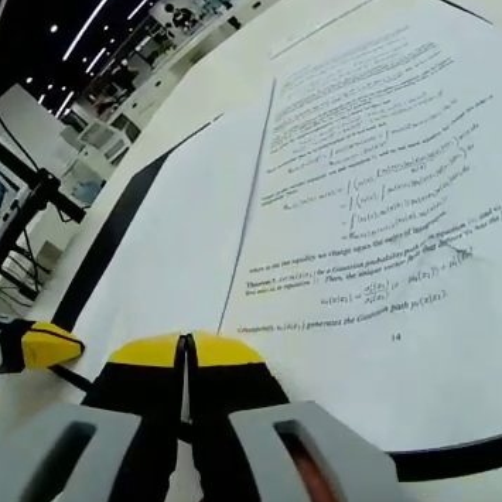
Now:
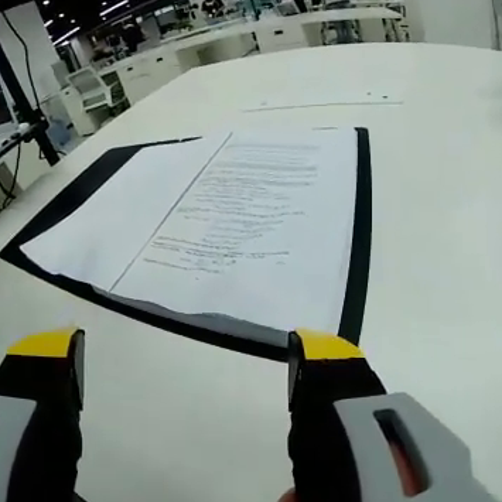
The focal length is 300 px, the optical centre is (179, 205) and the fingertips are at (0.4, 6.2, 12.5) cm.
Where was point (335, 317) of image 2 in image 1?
out of view
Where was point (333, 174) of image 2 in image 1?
[459, 38]
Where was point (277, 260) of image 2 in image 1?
out of view
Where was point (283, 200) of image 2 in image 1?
[436, 99]
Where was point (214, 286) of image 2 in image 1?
[457, 334]
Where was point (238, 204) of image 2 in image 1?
[365, 142]
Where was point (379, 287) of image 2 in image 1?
out of view
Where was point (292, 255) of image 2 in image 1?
out of view
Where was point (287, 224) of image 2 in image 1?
[489, 124]
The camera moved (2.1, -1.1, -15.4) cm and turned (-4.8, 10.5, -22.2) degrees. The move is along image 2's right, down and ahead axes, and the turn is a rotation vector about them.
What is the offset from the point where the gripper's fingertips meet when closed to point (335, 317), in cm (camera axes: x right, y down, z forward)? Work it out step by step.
Same point in image 1: out of view, so can't triangulate
Estimated depth ≈ 16.0 cm
Right of the camera ≈ 9.8 cm
Down from the camera ≈ 7.0 cm
Offset = (right, down, depth) − fingertips = (9.8, 7.0, 16.0) − (0.4, 6.2, 12.5) = (9.4, 0.8, 3.5) cm
Between the fingers? no
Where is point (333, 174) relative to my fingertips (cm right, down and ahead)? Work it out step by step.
Same point in image 1: (459, 38)
Lens distortion: too large to triangulate
Estimated depth ≈ 27.7 cm
Right of the camera ≈ 15.8 cm
Down from the camera ≈ -3.2 cm
Offset = (right, down, depth) − fingertips = (15.8, -3.2, 27.7) − (0.4, 6.2, 12.5) = (15.4, -9.4, 15.2) cm
Between the fingers? no
